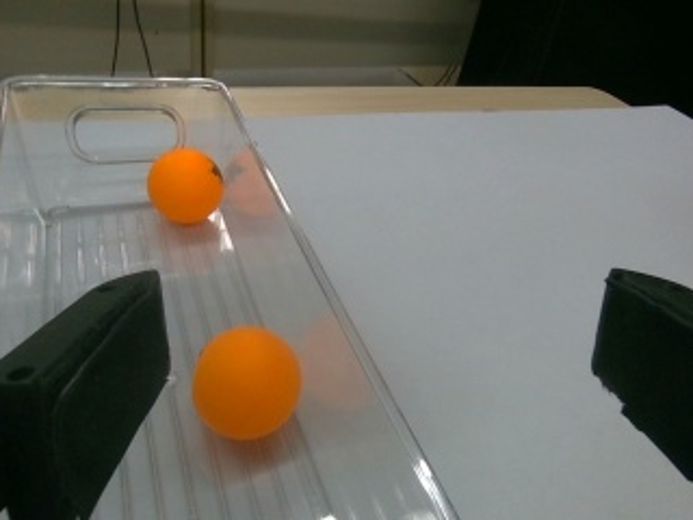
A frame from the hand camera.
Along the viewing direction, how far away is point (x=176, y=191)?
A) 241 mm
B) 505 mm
A
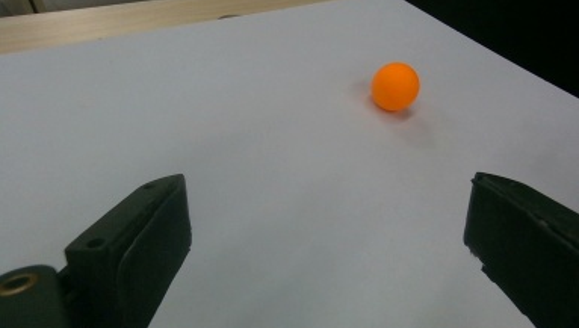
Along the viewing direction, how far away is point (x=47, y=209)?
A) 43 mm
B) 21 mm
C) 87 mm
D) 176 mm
D
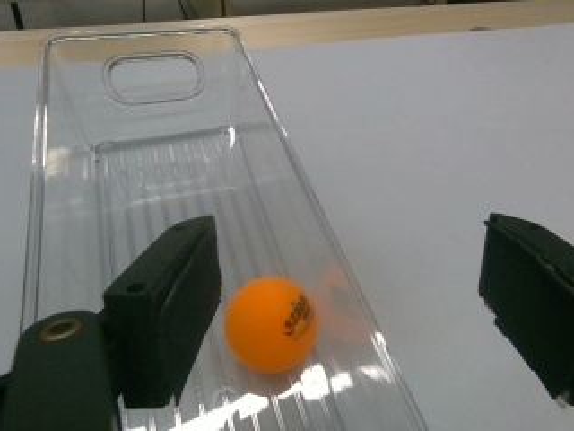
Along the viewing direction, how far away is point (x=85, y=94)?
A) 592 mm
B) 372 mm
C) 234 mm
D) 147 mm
C
